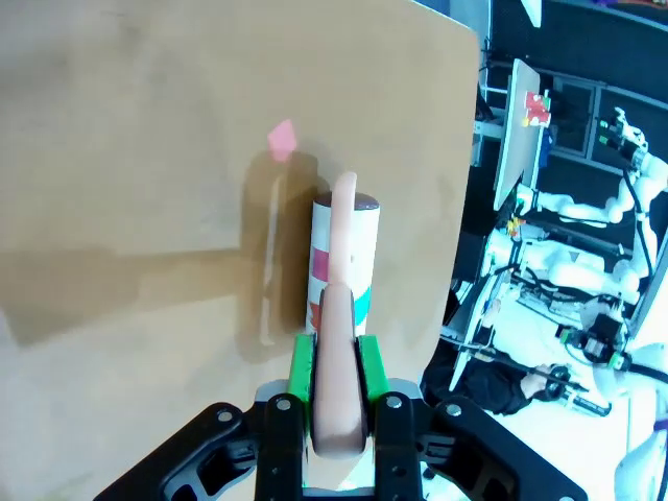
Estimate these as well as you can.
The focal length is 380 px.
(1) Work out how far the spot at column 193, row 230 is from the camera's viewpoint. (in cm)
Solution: Approx. 16.1 cm.
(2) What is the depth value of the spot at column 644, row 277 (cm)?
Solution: Approx. 117.9 cm.
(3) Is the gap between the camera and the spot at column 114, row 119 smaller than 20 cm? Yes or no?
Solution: Yes.
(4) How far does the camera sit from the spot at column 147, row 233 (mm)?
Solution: Approx. 141 mm.
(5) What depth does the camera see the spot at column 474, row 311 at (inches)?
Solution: Approx. 65.8 in.
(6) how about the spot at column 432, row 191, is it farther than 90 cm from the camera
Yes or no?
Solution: No.
